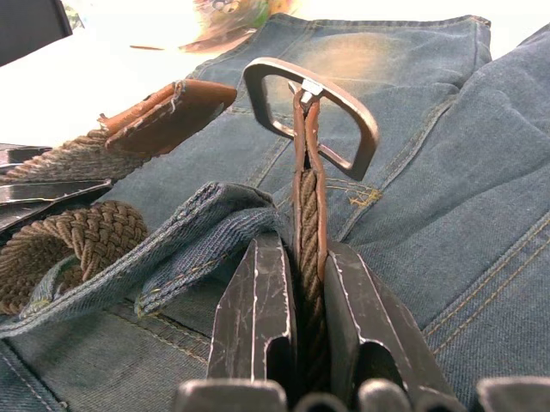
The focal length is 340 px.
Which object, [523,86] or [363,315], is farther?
[523,86]

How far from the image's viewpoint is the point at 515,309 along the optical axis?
13.5 centimetres

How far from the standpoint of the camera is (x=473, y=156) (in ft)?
0.642

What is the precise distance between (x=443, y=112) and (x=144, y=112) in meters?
0.205

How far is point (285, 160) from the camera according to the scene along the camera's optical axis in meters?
0.232

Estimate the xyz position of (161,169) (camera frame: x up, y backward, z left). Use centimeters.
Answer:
(2.6, -24.7, 8.4)

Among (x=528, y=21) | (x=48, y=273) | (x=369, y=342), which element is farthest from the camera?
(x=528, y=21)

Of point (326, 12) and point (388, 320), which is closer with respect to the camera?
point (388, 320)

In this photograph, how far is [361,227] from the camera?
0.577 ft

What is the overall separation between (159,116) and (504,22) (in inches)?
15.13

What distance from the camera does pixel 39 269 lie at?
0.135m

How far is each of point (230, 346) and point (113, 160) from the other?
0.272 feet

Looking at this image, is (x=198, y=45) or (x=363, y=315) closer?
(x=363, y=315)

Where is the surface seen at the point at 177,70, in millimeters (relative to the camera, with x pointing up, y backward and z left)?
(157, -393, 115)

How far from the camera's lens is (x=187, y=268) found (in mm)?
93

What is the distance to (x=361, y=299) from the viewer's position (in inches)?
2.54

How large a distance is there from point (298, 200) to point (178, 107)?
5.0 centimetres

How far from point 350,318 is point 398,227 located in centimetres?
12.1

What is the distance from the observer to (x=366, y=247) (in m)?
0.166

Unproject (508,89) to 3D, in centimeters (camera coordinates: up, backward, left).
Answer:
(8.0, -23.0, -16.0)

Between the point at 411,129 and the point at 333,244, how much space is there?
0.577ft

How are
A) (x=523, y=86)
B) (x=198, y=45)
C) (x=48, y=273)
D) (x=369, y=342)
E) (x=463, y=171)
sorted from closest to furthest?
(x=369, y=342) → (x=48, y=273) → (x=463, y=171) → (x=523, y=86) → (x=198, y=45)

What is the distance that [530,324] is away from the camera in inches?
5.16
